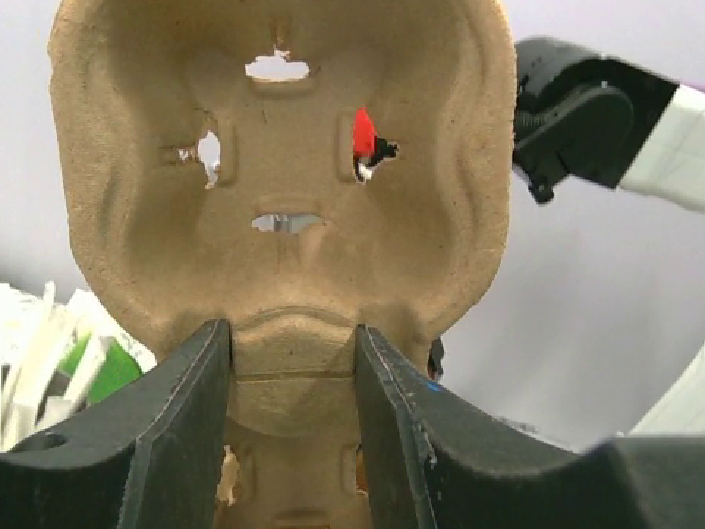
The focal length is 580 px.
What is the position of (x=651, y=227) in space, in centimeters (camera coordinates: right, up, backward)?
(34.4, 4.2, -69.6)

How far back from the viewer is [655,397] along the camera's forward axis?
0.79 metres

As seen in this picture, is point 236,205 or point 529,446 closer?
point 529,446

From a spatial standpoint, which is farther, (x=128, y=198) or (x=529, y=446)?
(x=128, y=198)

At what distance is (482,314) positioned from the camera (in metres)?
0.76

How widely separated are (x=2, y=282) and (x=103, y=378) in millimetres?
377

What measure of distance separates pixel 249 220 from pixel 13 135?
2.285 ft

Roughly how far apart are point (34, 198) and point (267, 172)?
70.8cm

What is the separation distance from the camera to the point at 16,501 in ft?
0.14

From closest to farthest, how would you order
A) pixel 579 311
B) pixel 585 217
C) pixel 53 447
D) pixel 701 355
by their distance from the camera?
1. pixel 53 447
2. pixel 701 355
3. pixel 585 217
4. pixel 579 311

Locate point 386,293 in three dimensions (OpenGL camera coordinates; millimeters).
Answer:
(9, -8, -154)

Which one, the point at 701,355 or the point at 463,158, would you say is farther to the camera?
the point at 701,355

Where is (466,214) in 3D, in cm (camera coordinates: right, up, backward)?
(2.7, 1.2, -14.3)

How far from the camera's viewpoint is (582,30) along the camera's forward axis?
1.980 feet

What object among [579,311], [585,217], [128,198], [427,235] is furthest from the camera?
[579,311]

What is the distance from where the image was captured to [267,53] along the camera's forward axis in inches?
6.00

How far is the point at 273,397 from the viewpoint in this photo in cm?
15.0

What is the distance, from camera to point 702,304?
0.73 metres

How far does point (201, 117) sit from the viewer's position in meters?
0.16

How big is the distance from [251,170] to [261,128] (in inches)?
0.51

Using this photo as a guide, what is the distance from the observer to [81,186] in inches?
5.12

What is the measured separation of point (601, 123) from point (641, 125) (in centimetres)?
3.0

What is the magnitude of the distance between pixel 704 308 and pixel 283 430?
73.0 centimetres
